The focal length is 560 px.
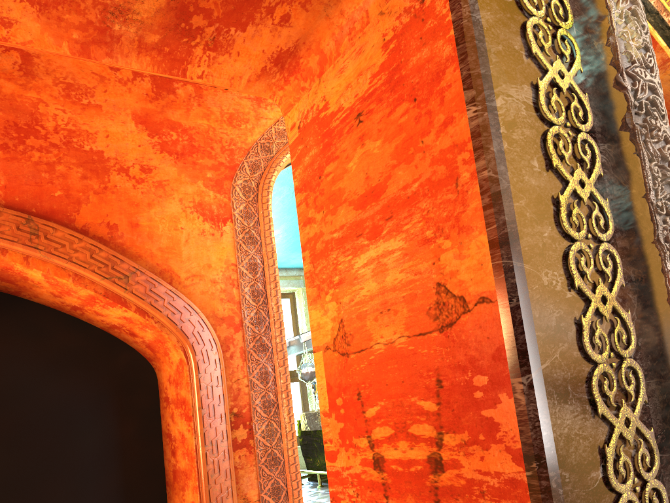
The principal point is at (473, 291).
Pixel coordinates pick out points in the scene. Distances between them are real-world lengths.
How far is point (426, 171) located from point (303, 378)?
325 inches

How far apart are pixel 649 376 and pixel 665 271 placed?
32 centimetres

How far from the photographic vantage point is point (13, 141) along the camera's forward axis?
3420mm

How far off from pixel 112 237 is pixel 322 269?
2398 mm

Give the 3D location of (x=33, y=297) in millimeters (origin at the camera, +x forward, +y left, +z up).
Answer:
(3888, 3044, -43)

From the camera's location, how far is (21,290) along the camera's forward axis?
377 cm

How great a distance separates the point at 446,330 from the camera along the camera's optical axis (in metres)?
1.55

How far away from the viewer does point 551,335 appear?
1.42 m

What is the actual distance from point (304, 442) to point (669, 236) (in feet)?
31.2

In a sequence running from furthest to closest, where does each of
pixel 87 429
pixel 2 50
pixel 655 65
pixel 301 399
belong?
pixel 301 399 > pixel 87 429 > pixel 2 50 > pixel 655 65

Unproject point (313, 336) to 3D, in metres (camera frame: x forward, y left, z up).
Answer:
(2.17, 0.60, -0.18)

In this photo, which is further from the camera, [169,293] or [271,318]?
[271,318]

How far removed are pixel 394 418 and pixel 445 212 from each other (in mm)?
673

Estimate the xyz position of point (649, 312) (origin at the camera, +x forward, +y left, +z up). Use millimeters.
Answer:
(1735, -562, -66)

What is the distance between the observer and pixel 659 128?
1794 mm

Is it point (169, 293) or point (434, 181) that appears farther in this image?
point (169, 293)

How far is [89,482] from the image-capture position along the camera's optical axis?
3.97 metres

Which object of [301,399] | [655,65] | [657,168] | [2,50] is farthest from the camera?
[301,399]

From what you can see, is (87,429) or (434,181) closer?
(434,181)

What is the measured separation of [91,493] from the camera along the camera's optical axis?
3.96m

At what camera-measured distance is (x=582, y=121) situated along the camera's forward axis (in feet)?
5.58

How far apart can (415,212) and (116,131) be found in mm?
3243

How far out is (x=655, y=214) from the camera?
1.69 meters
